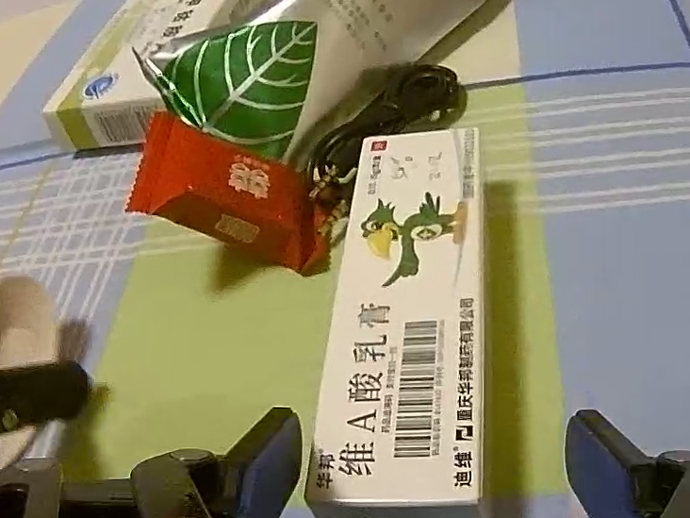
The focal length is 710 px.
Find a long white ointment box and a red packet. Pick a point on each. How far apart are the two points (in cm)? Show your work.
Long white ointment box: pixel (412, 339), depth ≈ 17.0 cm
Red packet: pixel (228, 197), depth ≈ 21.3 cm
Offset in the image plane ≈ 7.0 cm
Depth offset = 21.3 − 17.0 = 4.3 cm
Total distance = √(offset in the image plane² + depth offset²) = √(7.0² + 4.3²) = 8.2 cm
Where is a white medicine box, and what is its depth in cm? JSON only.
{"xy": [127, 47], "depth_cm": 30.5}
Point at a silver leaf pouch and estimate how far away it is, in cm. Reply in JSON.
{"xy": [341, 37], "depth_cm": 26.3}
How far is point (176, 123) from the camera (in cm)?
22.4
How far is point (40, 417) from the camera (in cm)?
17.6
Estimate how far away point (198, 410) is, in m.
0.197
